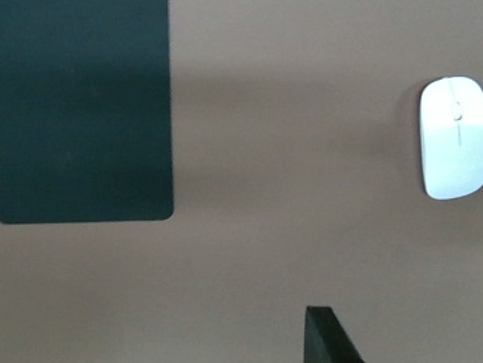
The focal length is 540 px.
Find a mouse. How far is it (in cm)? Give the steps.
Pixel: (457, 141)
Opposite edges: (455, 77), (455, 197)
Apparent size = 197 - 77 = 120 px
True size ≈ 10.9 cm
Distance = focal length × true size / apparent size = 540 × 10.9 / 120 = 49.0 cm
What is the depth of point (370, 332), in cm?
53.3
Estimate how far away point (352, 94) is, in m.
0.472
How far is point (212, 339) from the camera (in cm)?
52.8
